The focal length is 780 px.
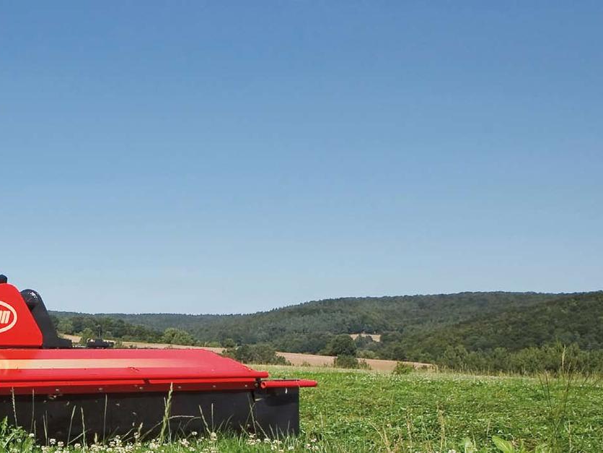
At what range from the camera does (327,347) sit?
6734 centimetres

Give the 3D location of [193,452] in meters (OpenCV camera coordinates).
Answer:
(-0.88, 1.84, 6.41)

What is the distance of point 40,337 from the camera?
328 inches

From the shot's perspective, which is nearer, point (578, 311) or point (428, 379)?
point (428, 379)

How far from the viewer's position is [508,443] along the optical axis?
11.1 feet

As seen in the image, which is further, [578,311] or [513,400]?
[578,311]

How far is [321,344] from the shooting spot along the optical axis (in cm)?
7641

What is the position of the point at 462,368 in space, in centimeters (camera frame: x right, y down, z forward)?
(717, 629, 3464)

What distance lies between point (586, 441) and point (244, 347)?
39867mm

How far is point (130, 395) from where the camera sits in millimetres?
7657

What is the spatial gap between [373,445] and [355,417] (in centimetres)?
724

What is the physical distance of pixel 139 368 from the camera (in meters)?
7.99

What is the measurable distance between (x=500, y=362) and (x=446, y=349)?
50.4ft

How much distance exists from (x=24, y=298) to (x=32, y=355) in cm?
89

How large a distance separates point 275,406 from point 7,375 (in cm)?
274

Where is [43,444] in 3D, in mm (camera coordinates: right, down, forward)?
(-2365, 1999, 7265)

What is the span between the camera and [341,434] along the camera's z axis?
32.2ft

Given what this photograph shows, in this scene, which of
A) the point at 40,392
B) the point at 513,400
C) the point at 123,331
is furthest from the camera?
the point at 123,331

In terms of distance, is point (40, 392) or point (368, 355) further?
point (368, 355)

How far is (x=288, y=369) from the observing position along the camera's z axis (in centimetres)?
2826

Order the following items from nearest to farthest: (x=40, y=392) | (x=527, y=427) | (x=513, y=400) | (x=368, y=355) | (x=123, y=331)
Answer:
(x=40, y=392) → (x=527, y=427) → (x=513, y=400) → (x=123, y=331) → (x=368, y=355)

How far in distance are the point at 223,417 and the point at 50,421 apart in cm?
170

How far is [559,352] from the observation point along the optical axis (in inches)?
142
